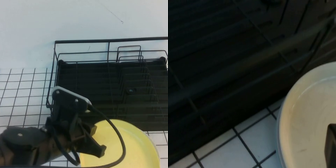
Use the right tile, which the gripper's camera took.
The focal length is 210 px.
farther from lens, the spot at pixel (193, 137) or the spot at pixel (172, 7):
The spot at pixel (172, 7)
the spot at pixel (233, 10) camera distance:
40.8 cm
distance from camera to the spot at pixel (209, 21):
38.3 cm
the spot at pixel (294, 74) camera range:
35.1 cm
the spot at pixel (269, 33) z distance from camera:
38.9 cm
